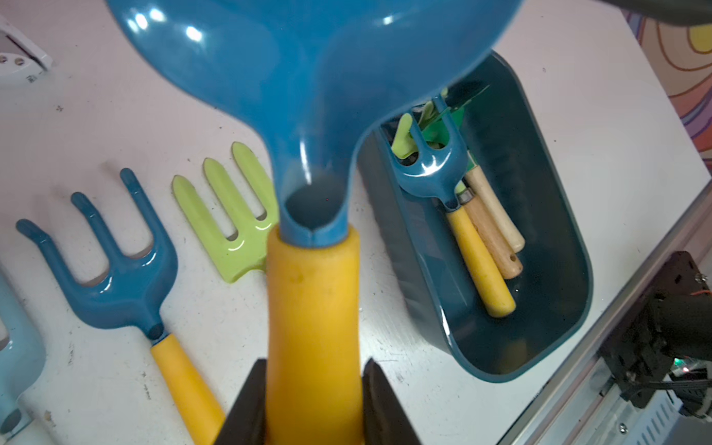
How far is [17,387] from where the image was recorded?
7.64 inches

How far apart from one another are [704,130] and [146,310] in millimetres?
780

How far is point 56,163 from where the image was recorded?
0.22 meters

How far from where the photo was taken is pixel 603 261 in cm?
44.6

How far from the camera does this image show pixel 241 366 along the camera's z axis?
10.25 inches

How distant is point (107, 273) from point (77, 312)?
0.090ft

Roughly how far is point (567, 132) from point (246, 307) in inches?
16.44

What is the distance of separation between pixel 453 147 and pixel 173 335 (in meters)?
0.27

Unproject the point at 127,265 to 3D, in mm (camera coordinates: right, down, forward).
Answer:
(-159, 28, 226)

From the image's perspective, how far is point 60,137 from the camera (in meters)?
0.22

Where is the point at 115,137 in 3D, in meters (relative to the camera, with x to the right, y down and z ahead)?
(-0.180, -0.059, 0.233)

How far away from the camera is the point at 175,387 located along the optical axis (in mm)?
227

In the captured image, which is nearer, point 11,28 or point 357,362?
point 357,362

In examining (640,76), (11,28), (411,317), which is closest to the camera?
(11,28)

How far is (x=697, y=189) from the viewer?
1.798ft

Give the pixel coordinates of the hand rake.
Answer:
(314,16)

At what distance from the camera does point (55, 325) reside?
211mm

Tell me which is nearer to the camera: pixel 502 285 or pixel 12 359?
pixel 12 359
